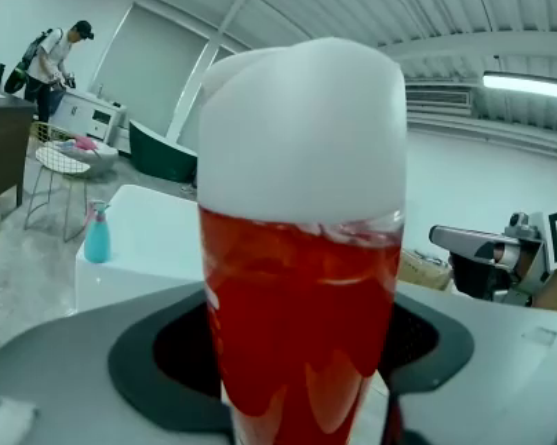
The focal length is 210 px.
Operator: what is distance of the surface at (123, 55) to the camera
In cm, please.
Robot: Roughly 220.3 centimetres.
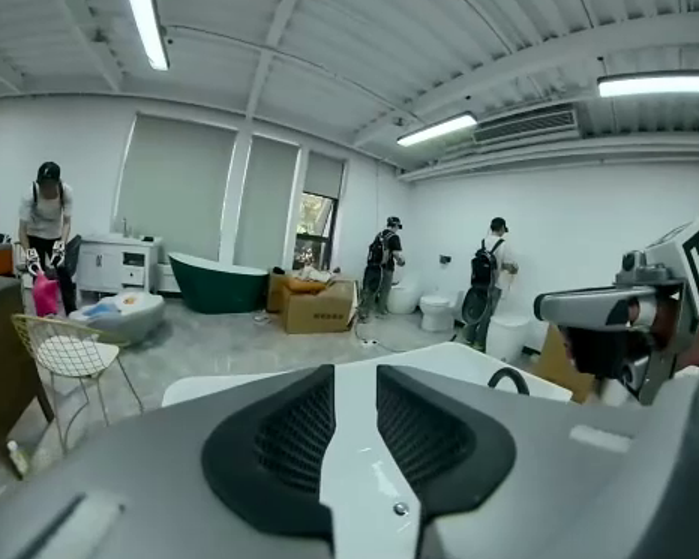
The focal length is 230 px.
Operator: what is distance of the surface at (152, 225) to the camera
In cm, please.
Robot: Roughly 235.5 centimetres.
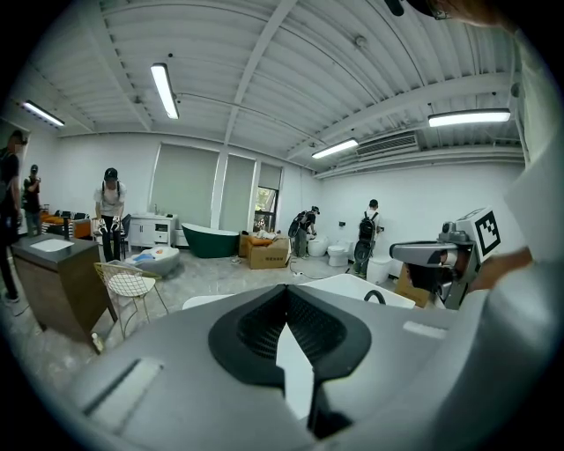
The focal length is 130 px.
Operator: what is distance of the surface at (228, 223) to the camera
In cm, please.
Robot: Roughly 324.3 centimetres.
